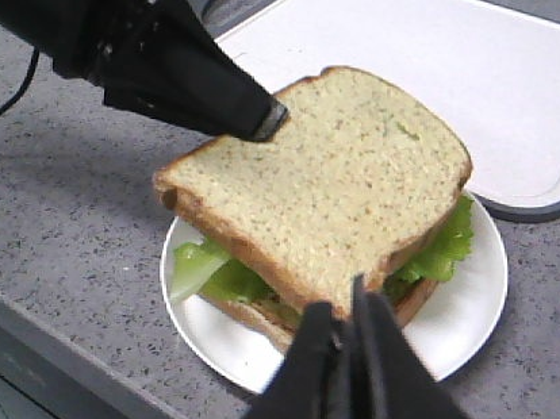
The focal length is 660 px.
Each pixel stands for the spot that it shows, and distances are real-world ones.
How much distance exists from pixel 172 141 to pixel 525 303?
252 mm

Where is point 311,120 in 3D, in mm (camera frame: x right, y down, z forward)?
(16, -46, 342)

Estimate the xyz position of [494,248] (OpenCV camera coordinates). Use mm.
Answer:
(116, 21, 356)

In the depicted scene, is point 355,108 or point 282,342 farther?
point 355,108

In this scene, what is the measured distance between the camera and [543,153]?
1.409ft

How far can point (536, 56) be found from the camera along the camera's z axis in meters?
0.51

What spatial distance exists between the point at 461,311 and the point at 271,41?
293mm

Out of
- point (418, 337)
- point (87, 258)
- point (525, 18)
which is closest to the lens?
point (418, 337)

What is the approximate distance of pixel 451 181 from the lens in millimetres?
325

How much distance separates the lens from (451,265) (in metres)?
0.33

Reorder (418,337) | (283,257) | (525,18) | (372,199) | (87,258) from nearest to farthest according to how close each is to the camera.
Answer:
1. (283,257)
2. (372,199)
3. (418,337)
4. (87,258)
5. (525,18)

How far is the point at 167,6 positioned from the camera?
29.9 cm

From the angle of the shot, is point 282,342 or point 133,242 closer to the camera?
point 282,342

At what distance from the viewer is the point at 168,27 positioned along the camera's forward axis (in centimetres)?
30.5

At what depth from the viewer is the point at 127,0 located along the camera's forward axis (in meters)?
0.29

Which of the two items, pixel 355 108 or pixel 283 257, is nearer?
pixel 283 257

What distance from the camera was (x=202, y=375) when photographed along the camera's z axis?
0.33m

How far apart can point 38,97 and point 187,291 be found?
259 mm

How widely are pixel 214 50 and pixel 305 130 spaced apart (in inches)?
2.38

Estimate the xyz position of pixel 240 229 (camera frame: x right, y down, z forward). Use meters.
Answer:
(-0.018, 0.009, 0.305)

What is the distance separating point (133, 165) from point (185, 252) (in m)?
0.14

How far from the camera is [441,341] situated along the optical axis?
1.089 feet
